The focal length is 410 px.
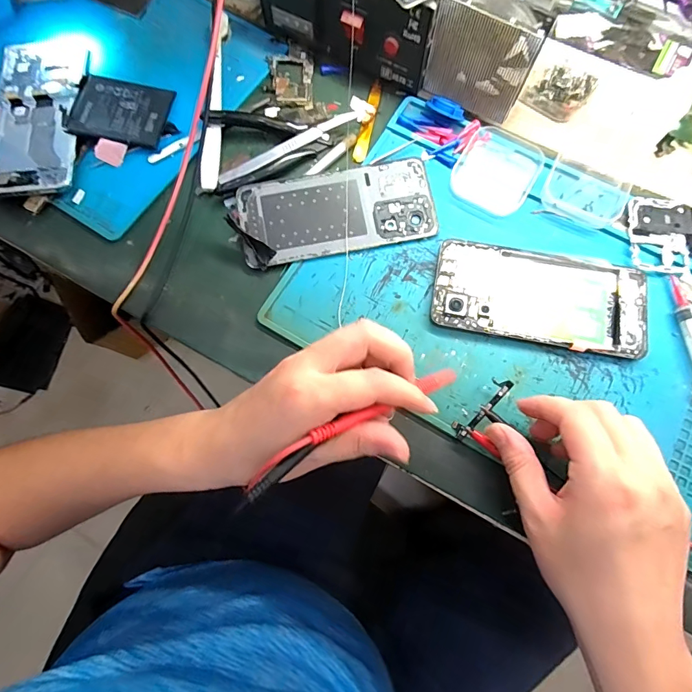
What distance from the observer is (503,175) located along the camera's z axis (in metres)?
0.335

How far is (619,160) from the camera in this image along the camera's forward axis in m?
0.347

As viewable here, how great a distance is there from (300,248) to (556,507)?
0.816 feet

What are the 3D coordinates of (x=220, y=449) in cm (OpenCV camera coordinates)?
(-7.5, 6.1, 25.1)

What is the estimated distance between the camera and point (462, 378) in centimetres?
30.3

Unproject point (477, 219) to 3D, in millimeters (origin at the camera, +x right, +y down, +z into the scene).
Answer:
(108, -105, 330)

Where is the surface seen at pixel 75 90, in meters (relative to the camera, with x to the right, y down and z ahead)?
(-0.237, -0.226, 0.360)

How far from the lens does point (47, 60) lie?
373mm

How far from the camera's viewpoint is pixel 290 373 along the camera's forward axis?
23.8cm

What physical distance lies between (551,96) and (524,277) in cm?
17.9

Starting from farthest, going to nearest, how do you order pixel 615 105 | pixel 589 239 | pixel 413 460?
pixel 615 105, pixel 589 239, pixel 413 460

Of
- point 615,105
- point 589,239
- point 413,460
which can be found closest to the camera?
point 413,460

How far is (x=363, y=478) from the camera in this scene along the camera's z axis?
539mm

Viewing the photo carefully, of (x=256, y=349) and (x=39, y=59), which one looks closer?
(x=256, y=349)

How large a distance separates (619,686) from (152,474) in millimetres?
270

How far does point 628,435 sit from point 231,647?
0.321m

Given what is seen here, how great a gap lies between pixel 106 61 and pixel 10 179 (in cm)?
14.2

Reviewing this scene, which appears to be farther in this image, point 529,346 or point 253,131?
point 253,131

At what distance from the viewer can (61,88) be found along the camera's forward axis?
1.195 feet

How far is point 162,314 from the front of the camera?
32.0cm

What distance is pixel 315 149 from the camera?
349 mm

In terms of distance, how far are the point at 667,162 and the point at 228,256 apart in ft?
1.269

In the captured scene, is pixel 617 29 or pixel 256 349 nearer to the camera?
pixel 256 349
